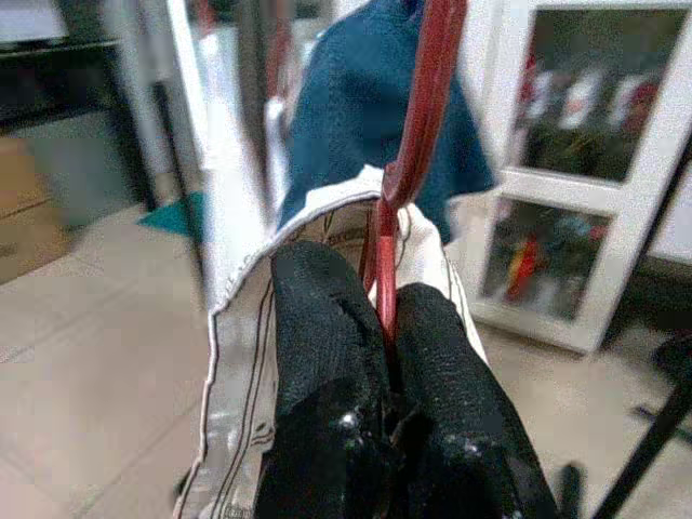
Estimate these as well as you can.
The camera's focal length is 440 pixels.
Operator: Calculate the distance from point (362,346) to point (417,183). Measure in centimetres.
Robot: Just about 3.1 cm.
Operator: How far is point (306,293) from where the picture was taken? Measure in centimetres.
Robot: The depth is 7.3 cm.
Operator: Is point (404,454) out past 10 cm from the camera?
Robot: nope
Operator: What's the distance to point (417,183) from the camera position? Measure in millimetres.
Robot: Maybe 78 mm.
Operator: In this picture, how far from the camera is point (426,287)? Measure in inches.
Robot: Its depth is about 3.5 in.
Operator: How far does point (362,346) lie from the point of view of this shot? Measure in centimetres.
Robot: Depth: 6.4 cm.
